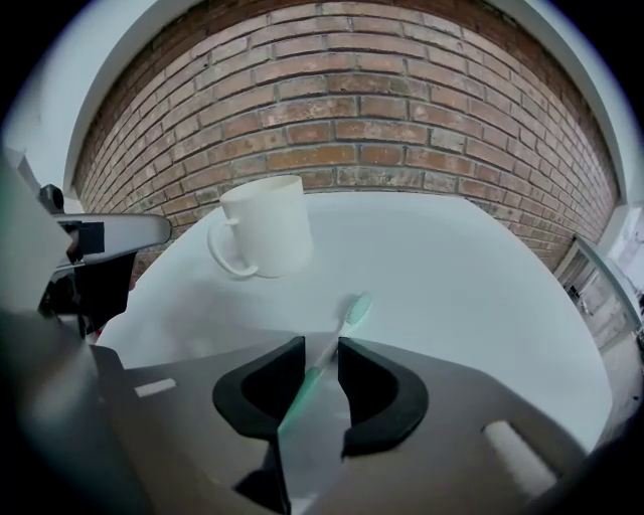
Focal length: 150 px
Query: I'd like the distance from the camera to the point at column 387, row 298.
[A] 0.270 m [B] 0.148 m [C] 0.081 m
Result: [B] 0.148 m
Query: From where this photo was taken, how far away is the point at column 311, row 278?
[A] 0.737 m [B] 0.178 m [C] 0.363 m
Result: [B] 0.178 m
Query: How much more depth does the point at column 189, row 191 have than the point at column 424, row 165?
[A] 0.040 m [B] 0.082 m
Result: [B] 0.082 m
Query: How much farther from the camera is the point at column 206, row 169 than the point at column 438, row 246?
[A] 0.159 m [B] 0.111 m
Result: [A] 0.159 m
